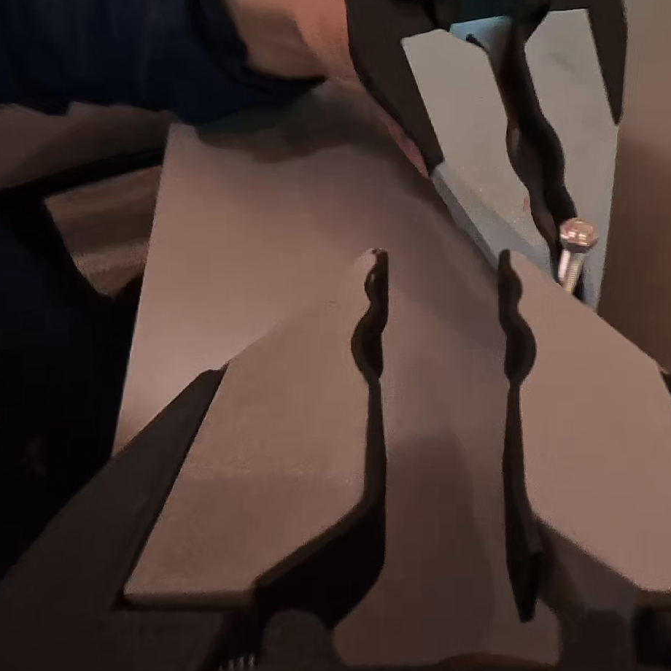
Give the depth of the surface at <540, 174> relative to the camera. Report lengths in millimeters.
205 mm.

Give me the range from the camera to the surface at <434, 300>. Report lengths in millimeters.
239 mm.

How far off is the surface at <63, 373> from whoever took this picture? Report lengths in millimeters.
345 mm.

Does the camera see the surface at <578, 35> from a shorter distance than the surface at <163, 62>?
Yes.

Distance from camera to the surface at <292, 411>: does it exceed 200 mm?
No.

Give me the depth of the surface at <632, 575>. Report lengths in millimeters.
61 mm.

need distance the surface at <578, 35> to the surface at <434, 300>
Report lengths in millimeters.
111 mm.

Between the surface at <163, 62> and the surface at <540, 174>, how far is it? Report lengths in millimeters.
217 mm.

